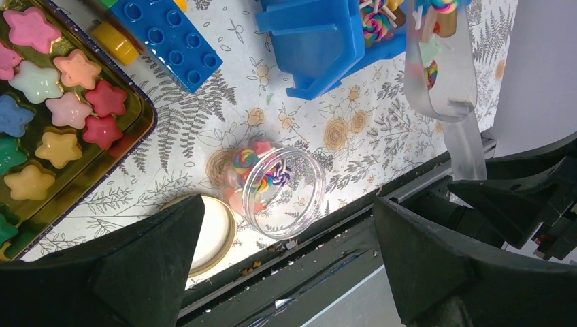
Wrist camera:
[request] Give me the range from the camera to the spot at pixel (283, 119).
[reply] about 30.8 cm
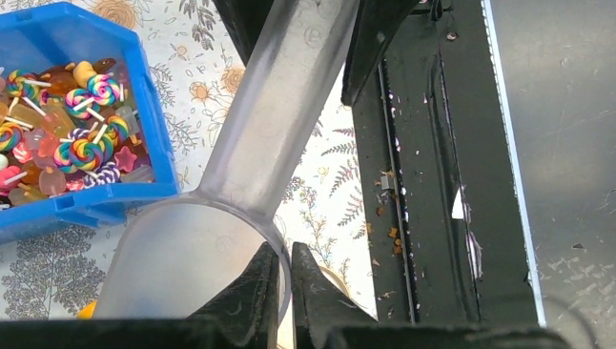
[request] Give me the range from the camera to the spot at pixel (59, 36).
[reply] about 31.8 cm
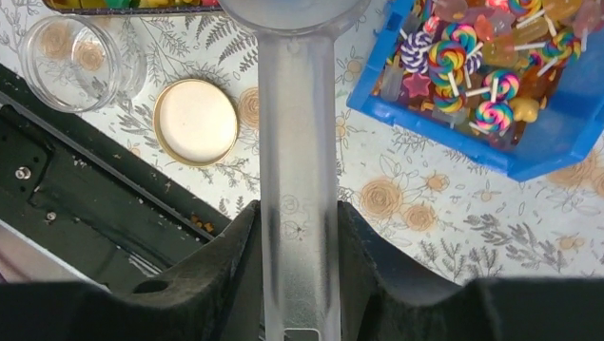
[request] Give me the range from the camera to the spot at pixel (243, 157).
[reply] about 40.9 cm
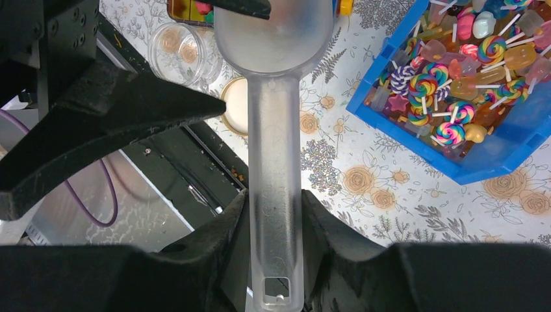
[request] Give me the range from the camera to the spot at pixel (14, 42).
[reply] about 9.3 cm
